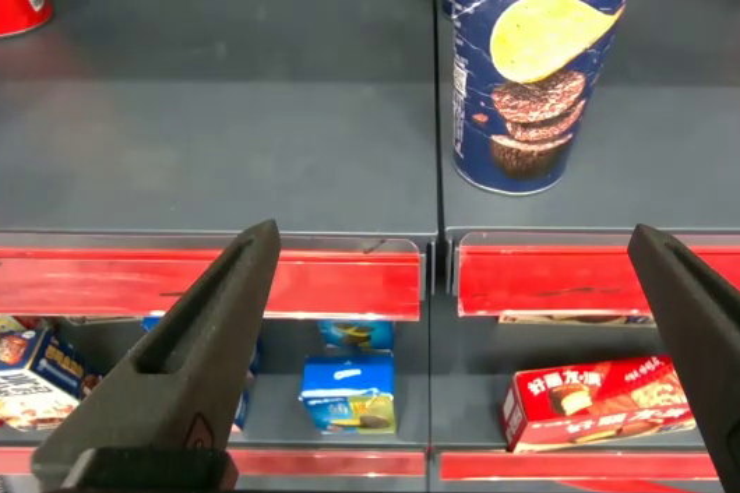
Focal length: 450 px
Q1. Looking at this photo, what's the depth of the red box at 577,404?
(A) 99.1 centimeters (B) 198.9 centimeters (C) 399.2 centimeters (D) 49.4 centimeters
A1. D

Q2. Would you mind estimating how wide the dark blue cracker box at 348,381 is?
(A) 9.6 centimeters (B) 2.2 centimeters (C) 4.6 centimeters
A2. A

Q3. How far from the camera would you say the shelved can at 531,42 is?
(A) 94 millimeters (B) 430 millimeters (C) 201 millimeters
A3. C

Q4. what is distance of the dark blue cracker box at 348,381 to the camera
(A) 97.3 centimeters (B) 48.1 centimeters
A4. B

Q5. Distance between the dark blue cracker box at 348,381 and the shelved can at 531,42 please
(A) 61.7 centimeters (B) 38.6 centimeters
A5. B

